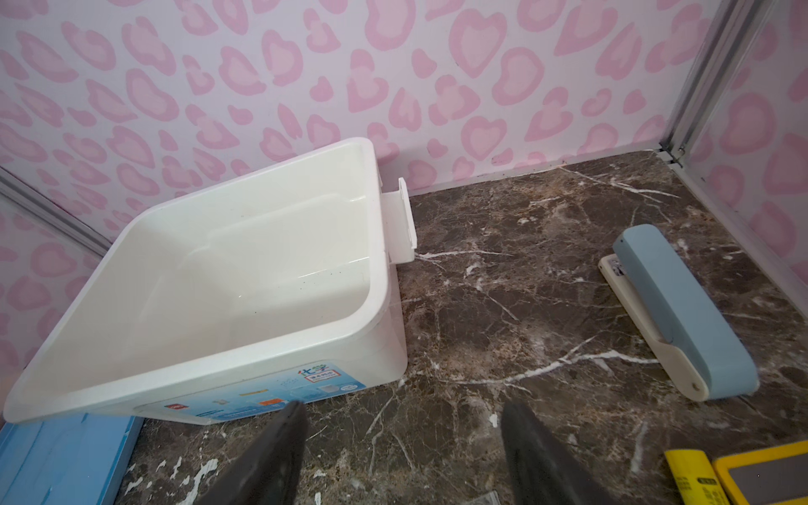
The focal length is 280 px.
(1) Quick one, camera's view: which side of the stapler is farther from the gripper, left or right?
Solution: Right
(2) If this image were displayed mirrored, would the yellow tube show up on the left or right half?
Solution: Left
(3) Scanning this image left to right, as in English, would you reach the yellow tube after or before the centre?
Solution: After
